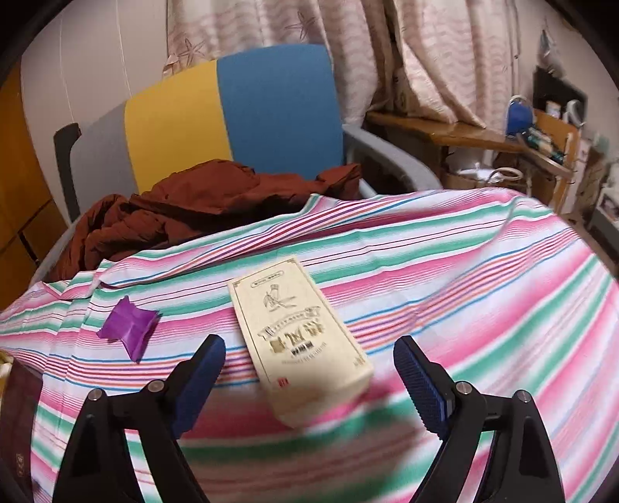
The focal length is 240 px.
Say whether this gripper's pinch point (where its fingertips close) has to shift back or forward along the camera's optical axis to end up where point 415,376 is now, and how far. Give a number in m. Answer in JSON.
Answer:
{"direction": "back", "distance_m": 0.044}

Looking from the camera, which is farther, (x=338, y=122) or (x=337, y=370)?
(x=338, y=122)

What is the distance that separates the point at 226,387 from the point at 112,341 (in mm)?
152

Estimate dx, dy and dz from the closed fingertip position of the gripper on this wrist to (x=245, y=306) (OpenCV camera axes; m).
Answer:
(-0.039, -0.015, 0.010)

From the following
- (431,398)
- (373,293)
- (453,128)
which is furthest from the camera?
(453,128)

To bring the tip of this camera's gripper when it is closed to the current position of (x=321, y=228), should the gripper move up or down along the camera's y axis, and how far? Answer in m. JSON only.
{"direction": "up", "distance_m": 0.081}

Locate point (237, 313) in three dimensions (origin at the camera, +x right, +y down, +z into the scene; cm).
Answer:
(-4.2, 2.6, 13.7)

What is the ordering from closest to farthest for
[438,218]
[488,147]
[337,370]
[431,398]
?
1. [431,398]
2. [337,370]
3. [438,218]
4. [488,147]

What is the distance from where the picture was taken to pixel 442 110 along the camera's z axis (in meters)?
0.646

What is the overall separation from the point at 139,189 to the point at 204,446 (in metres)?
0.883

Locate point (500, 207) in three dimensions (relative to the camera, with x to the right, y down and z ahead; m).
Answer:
(0.291, -0.097, 0.262)

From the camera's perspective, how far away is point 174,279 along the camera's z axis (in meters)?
0.237

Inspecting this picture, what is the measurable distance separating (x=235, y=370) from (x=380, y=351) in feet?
0.347

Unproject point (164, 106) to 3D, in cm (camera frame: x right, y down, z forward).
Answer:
(-48.7, -55.6, 55.1)

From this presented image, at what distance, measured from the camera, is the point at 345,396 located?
114 millimetres

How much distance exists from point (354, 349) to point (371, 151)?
0.567 metres

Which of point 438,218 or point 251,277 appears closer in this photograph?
point 251,277

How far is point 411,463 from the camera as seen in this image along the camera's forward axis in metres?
0.096

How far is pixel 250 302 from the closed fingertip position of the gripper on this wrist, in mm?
42

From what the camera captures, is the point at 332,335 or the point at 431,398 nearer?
the point at 431,398

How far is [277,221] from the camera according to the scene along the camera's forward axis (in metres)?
0.284

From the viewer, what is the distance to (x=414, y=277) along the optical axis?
0.657 feet

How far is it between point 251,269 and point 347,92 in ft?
2.849

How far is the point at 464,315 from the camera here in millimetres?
160

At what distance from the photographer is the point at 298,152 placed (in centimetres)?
70.5

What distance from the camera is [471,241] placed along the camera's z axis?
0.222m

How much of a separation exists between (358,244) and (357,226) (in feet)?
0.082
